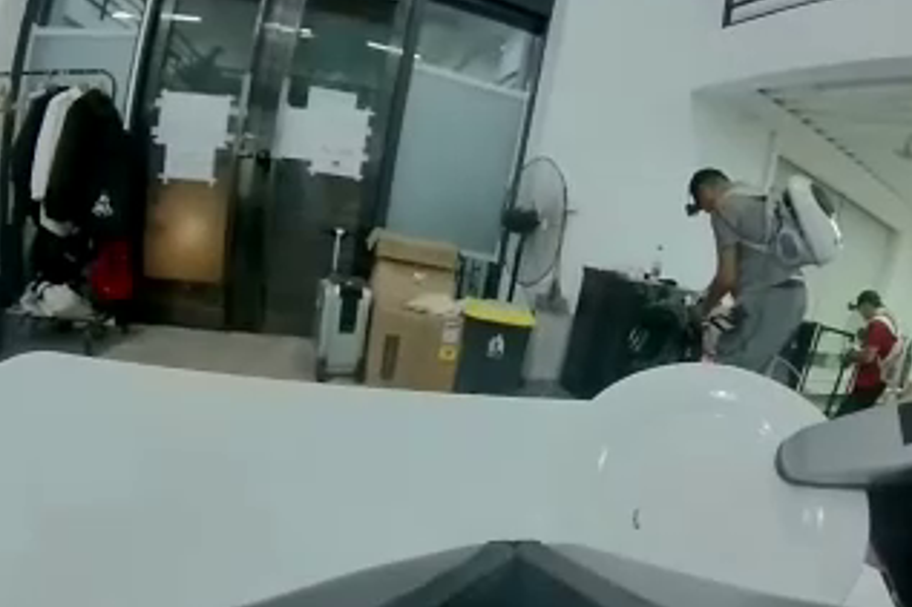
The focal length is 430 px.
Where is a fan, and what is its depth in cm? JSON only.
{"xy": [536, 217], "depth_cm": 256.6}
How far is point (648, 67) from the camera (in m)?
2.808
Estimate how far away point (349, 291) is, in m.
2.115
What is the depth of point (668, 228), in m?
3.203
